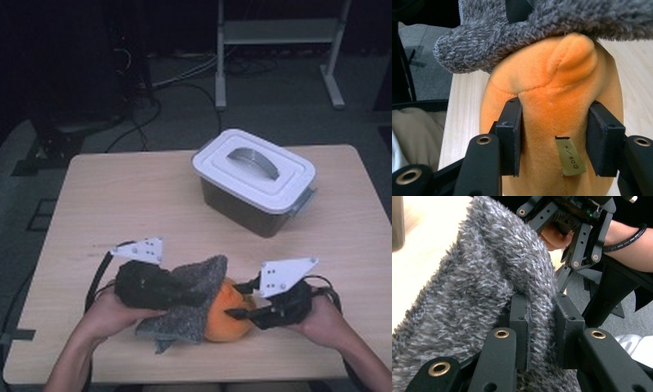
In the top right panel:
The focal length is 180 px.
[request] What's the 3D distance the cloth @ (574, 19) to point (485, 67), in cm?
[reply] 5.8 cm.
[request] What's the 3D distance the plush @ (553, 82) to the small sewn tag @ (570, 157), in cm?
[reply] 3.5 cm.
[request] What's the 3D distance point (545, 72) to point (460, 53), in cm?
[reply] 6.4 cm.
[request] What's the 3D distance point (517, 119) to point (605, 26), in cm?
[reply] 5.7 cm.
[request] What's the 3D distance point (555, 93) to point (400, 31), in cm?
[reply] 180.8 cm.
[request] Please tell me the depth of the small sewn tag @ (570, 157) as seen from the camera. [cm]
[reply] 7.9 cm.
